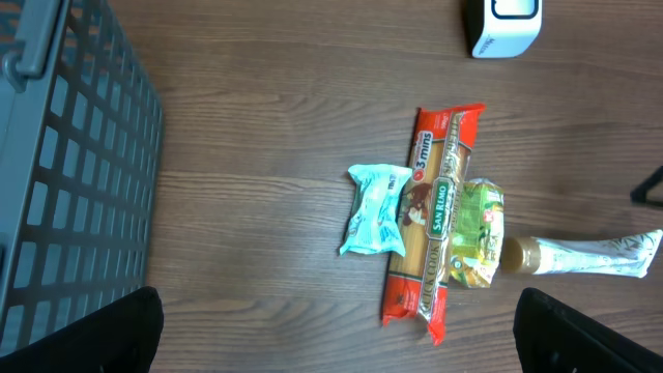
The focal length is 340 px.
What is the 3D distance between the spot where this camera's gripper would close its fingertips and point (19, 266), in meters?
0.217

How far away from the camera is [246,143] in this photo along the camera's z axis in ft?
1.540

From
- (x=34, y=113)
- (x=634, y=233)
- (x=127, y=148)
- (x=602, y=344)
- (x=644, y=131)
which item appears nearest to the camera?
(x=602, y=344)

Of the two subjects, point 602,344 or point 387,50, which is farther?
point 387,50

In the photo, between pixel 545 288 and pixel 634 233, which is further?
pixel 634 233

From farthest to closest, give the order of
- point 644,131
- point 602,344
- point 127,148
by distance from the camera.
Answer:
1. point 644,131
2. point 127,148
3. point 602,344

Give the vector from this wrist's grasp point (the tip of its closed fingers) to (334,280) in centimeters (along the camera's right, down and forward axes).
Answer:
(0.0, 8.7, 34.2)

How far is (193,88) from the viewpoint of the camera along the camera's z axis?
481mm

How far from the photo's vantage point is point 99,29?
0.275 m

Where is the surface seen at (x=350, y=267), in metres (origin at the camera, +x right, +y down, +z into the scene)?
(0.021, 0.106, 0.443)

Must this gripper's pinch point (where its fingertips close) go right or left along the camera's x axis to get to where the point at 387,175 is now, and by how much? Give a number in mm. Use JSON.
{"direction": "right", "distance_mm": 71}

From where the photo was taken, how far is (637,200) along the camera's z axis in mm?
370

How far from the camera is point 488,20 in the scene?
18.79 inches

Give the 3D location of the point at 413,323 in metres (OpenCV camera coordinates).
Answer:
(0.102, 0.176, 0.433)

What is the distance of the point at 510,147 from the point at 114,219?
20.33 inches

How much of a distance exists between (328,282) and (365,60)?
0.332 meters

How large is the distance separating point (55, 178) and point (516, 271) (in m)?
0.480

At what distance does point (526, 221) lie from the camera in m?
0.476

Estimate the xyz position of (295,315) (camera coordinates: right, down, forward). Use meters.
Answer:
(-0.049, 0.162, 0.424)

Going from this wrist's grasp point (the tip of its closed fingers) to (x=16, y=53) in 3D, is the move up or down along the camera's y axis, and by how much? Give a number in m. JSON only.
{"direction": "up", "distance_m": 0.114}

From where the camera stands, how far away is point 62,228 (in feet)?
0.781

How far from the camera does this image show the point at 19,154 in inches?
7.56

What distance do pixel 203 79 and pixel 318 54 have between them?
0.570 feet

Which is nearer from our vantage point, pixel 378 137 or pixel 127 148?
pixel 127 148

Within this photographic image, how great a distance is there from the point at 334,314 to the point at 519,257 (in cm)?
24.3

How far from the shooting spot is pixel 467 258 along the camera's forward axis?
42.1cm

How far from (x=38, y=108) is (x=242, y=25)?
373 millimetres
